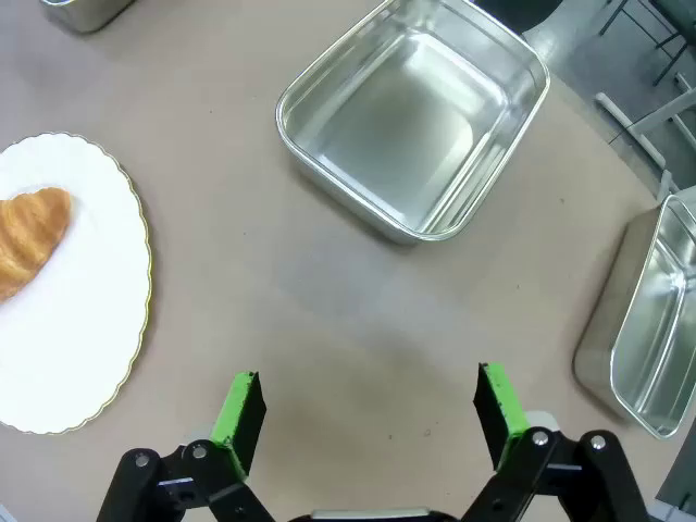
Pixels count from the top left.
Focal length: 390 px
What distance separates the surface at (510, 480) from the camera?
(a) 7.6 centimeters
(b) 3.6 centimeters
(c) 33.1 centimeters
(d) 15.9 centimeters

a

How far away does the surface at (293, 231) sit from the point where this was shot?
(a) 25.4 centimeters
(b) 44.1 centimeters

a

What's the depth of the bread at (27, 240) in this frame?
(a) 30.8 centimeters
(b) 20.0 centimeters

b

Compute the depth of the surface at (47, 350) in camera coordinates.
(a) 42.7 centimeters
(b) 21.4 centimeters

b

What distance separates the plate at (87, 326) from the camera?
(a) 42.9 centimeters
(b) 21.9 centimeters

b

The surface at (276, 477) — depth?
(a) 12.9 centimeters
(b) 23.2 centimeters

b

